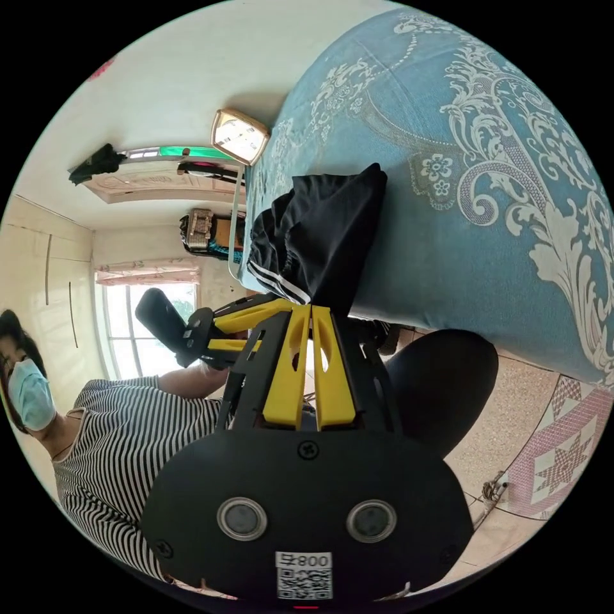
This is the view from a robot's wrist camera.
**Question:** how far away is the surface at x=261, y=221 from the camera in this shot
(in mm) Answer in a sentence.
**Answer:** The surface at x=261, y=221 sits about 507 mm away.

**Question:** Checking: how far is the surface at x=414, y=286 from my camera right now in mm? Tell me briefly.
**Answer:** Somewhere near 155 mm.

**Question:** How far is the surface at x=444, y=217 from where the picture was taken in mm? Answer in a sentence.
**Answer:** I'd say 118 mm.

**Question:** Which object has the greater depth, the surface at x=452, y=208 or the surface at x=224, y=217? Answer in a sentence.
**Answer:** The farther one is the surface at x=224, y=217.

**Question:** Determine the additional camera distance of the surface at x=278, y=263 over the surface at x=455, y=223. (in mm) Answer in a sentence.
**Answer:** I'd say 307 mm.

